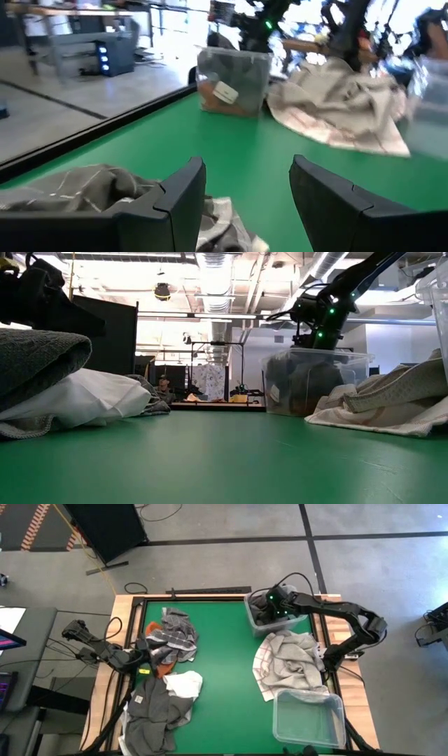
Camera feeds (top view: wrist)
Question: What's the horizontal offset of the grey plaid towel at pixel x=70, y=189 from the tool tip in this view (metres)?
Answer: 0.143 m to the left, more or less.

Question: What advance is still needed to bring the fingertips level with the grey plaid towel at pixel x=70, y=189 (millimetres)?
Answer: About 65 mm along the axis.

